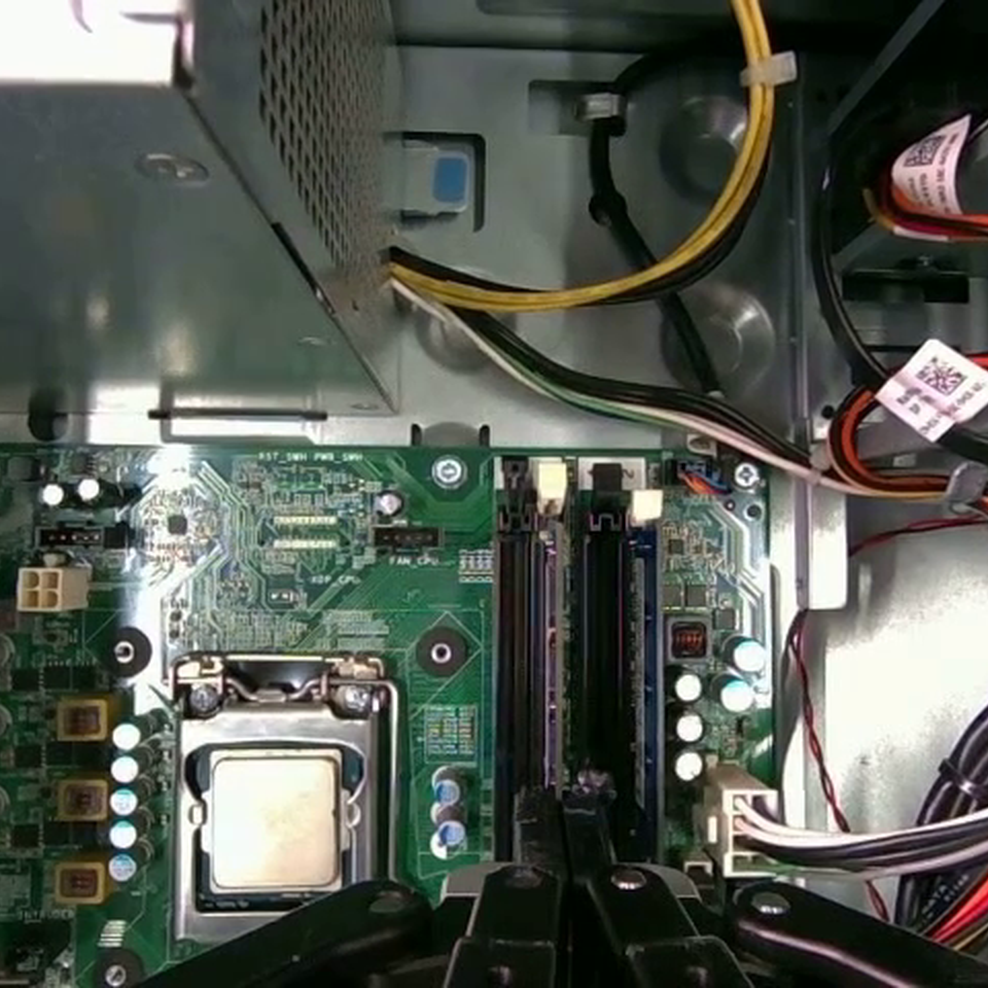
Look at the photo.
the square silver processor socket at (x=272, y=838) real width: 0.03 m
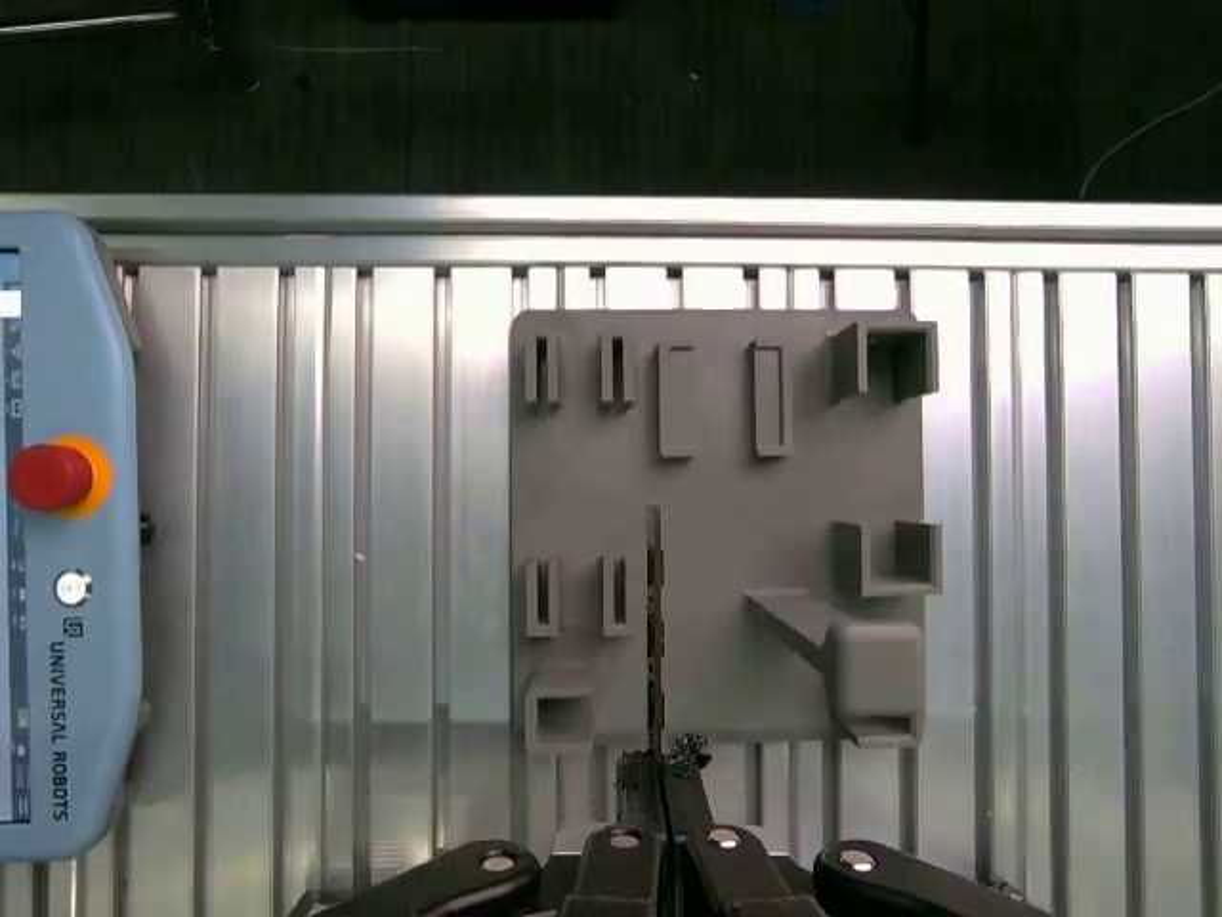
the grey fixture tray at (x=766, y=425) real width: 0.20 m
